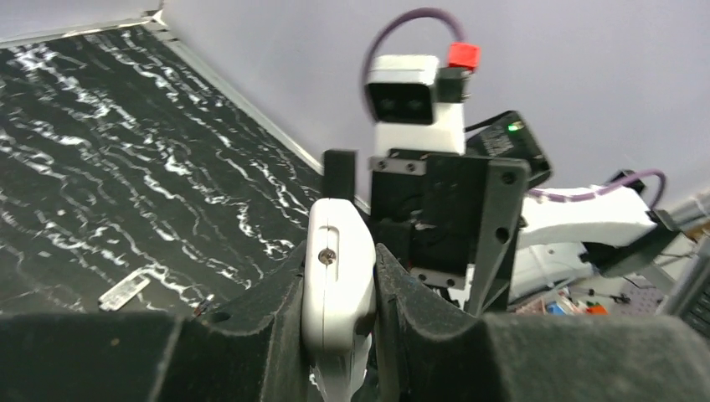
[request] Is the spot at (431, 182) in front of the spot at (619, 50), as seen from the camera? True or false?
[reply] true
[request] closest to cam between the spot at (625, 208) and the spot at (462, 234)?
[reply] the spot at (462, 234)
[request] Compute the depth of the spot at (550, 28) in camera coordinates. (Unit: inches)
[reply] about 23 inches
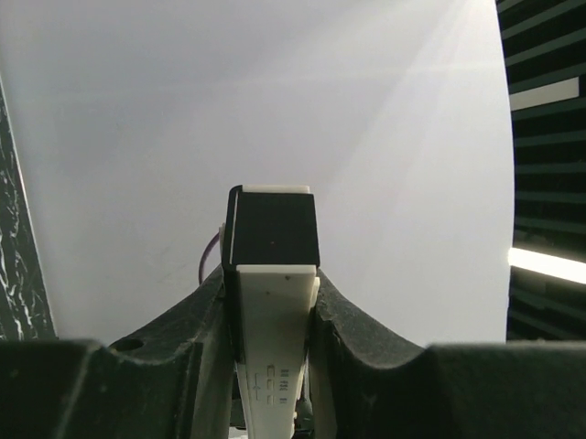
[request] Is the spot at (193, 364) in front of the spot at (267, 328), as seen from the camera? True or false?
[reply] true
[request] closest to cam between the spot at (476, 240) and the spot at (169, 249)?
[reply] the spot at (169, 249)
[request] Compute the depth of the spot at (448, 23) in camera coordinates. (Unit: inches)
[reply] about 32 inches
